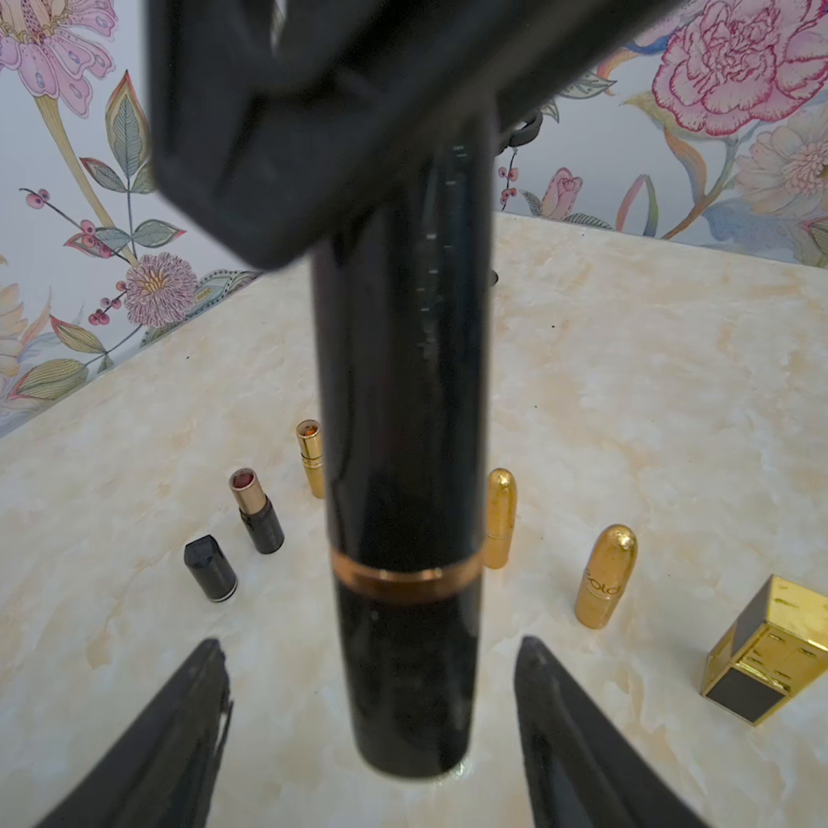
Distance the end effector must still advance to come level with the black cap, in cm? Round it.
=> The black cap is 14 centimeters ahead.
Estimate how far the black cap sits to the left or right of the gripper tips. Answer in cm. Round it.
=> Probably 10 centimeters left.
